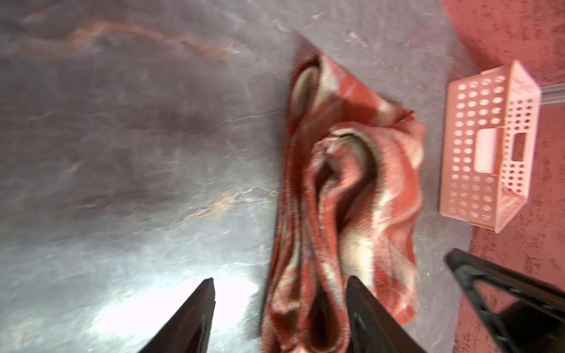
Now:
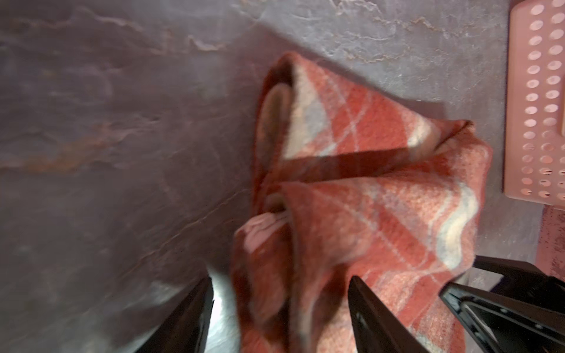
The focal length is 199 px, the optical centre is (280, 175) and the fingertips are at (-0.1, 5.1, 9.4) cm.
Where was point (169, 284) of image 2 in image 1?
[233, 145]
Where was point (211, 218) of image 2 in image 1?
[262, 118]
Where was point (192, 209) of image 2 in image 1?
[255, 108]
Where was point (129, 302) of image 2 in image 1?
[212, 142]
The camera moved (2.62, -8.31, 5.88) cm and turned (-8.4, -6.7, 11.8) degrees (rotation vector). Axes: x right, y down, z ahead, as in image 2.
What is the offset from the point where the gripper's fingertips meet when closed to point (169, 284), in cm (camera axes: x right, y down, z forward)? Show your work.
Match in image 1: (233, 145)
Lens distortion: small
Without the rotation = (233, 145) rotated by (8.4, 6.7, -11.8) degrees = (248, 124)
Parallax in y = 124 − 284 = -160 px
Pixels from centre = 124 − 175 = -51 px
Depth = (focal length × move down − pixels from centre × move ahead) / parallax = (199 × (-8.31) − (-51) × 5.88) / (-160) = (-1653.69 − (-299.88)) / (-160) = -1353.81 / (-160) = 8.5 cm
Right of the camera ≈ -4.7 cm
Down from the camera ≈ 4.4 cm
Offset = (right, down, depth) − fingertips = (-4.7, 4.4, 8.5) − (-0.1, 5.1, 9.4) = (-4.6, -0.7, -0.9) cm
Would the fingertips close on that exact spot? maybe
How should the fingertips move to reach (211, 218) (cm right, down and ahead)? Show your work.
Match in image 1: (262, 118)
Lens distortion: small, but non-square pixels can throw off triangulation
Depth ≈ 9.6 cm
Right of the camera ≈ -3.3 cm
Down from the camera ≈ 1.9 cm
Offset = (right, down, depth) − fingertips = (-3.3, 1.9, 9.6) − (-0.1, 5.1, 9.4) = (-3.2, -3.2, 0.2) cm
Would the fingertips close on that exact spot? no
